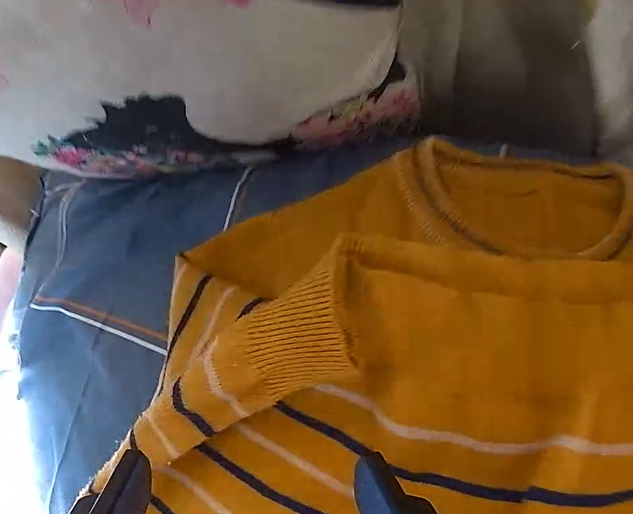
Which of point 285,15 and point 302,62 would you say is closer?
point 285,15

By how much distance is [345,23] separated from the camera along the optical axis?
148mm

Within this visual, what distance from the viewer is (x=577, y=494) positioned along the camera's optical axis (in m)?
0.11

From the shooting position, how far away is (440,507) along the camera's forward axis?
0.437 feet

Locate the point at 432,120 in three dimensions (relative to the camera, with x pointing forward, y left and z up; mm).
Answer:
(262, -80, 95)

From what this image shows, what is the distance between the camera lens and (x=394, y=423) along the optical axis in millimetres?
157

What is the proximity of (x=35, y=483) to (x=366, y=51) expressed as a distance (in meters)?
0.39

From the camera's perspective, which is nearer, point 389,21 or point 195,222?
point 389,21

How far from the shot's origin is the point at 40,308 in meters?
0.32

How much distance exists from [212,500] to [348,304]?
4.63 inches

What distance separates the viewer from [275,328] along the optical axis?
16.6cm

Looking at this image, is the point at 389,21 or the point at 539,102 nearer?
the point at 389,21

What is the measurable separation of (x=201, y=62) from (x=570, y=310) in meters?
0.18

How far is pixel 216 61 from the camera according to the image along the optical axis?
0.16m

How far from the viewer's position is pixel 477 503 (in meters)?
0.13

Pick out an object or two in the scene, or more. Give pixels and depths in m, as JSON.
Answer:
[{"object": "pillows", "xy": [152, 25], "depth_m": 0.131}, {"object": "sweater", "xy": [493, 425], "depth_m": 0.140}]

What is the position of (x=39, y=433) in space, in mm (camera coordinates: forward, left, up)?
(269, 238, -143)

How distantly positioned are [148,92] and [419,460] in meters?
0.20
